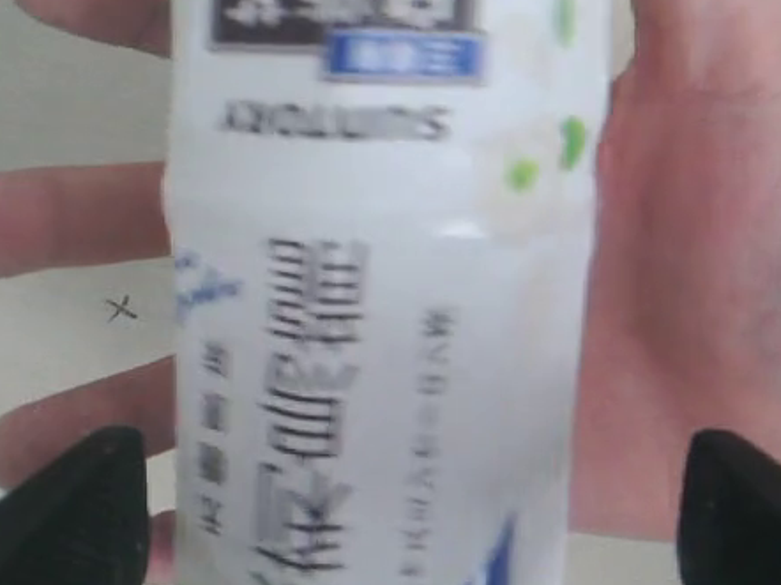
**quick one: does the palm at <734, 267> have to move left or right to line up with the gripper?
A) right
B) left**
B) left

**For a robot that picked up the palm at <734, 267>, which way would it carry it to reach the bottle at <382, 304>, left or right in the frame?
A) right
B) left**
B) left

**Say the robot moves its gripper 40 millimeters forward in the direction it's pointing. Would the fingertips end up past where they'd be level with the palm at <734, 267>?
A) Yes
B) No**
A) Yes

